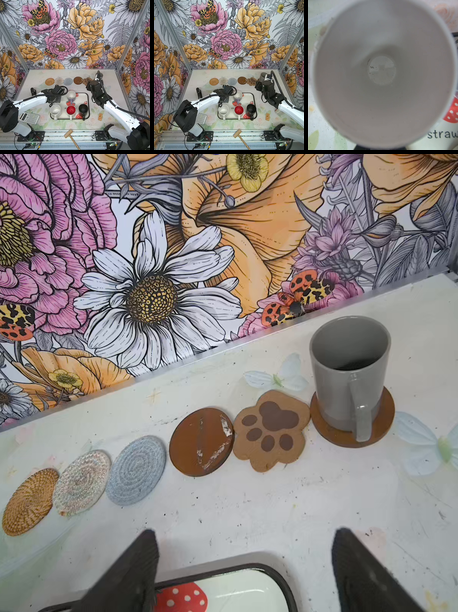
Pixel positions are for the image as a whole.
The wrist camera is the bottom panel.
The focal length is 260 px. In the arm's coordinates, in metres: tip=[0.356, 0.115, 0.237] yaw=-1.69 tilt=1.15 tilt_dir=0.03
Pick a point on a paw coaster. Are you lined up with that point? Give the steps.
Paw coaster: pixel (270, 432)
Going straight down, the gripper lands at: (311, 586)
Gap right in the image ≈ -0.031 m
Gap up in the image ≈ 0.177 m
Image right, in the arm's axes = (cos(yaw), sin(yaw)) = (cos(-1.69), sin(-1.69)) = (-0.119, -0.993)
Image up, in the arm's axes = (-sin(yaw), cos(yaw)) = (0.993, -0.119)
Move = gap right * image right + gap up * image up = -0.031 * (-0.119, -0.993) + 0.177 * (0.993, -0.119) = (0.179, 0.010) m
Target = tip + move = (0.356, 0.115) + (0.179, 0.010) = (0.535, 0.125) m
Length of the move = sqrt(0.179^2 + 0.010^2) = 0.179 m
Lined up (within 0.02 m)? 0.179 >= 0.02, so no
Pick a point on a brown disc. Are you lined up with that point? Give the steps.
Brown disc: pixel (201, 441)
Going straight down, the gripper lands at: (311, 586)
Gap right in the image ≈ -0.141 m
Gap up in the image ≈ 0.178 m
Image right, in the arm's axes = (cos(yaw), sin(yaw)) = (cos(-1.69), sin(-1.69)) = (-0.119, -0.993)
Image up, in the arm's axes = (-sin(yaw), cos(yaw)) = (0.993, -0.119)
Move = gap right * image right + gap up * image up = -0.141 * (-0.119, -0.993) + 0.178 * (0.993, -0.119) = (0.194, 0.119) m
Target = tip + move = (0.356, 0.115) + (0.194, 0.119) = (0.550, 0.234) m
Length of the move = sqrt(0.194^2 + 0.119^2) = 0.228 m
Lined up (within 0.02 m)? 0.228 >= 0.02, so no
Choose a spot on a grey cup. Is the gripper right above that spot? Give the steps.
Grey cup: pixel (347, 375)
Going straight down, the gripper lands at: (311, 586)
Gap right in the image ≈ 0.074 m
Gap up in the image ≈ 0.153 m
Image right, in the arm's axes = (cos(yaw), sin(yaw)) = (cos(-1.69), sin(-1.69)) = (-0.119, -0.993)
Image up, in the arm's axes = (-sin(yaw), cos(yaw)) = (0.993, -0.119)
Move = gap right * image right + gap up * image up = 0.074 * (-0.119, -0.993) + 0.153 * (0.993, -0.119) = (0.143, -0.092) m
Target = tip + move = (0.356, 0.115) + (0.143, -0.092) = (0.499, 0.023) m
Length of the move = sqrt(0.143^2 + (-0.092)^2) = 0.170 m
Lined up (within 0.02 m)? 0.170 >= 0.02, so no
